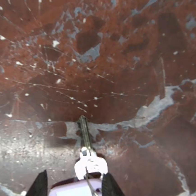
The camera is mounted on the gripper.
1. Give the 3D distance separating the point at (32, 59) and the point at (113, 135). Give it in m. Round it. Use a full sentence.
The point at (32, 59) and the point at (113, 135) are 0.08 metres apart.
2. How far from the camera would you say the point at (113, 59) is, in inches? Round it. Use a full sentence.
From the viewpoint of this photo, the point at (113, 59) is 4 inches away.
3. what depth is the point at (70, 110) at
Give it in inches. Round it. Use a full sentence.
Measured from the camera, the point at (70, 110) is 5 inches away.
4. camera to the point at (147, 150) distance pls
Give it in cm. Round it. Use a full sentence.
In camera coordinates, the point at (147, 150) has a depth of 13 centimetres.
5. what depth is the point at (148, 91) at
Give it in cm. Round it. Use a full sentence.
In this image, the depth of the point at (148, 91) is roughly 12 centimetres.
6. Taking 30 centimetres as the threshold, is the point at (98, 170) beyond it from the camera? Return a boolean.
false
